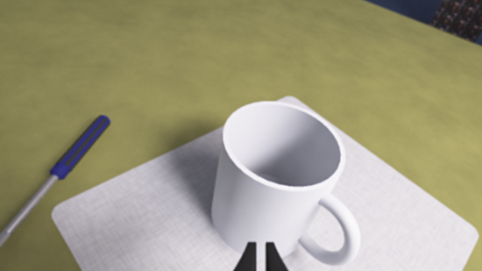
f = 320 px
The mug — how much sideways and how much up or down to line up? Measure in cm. 2.1 centimetres to the right / 0.2 centimetres up.
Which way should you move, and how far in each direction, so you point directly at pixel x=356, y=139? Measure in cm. 11.2 centimetres to the right / 0.6 centimetres up.
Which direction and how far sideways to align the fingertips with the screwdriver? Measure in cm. 16.3 centimetres to the left.
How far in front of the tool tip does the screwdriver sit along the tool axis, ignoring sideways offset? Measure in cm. 12.5 centimetres.
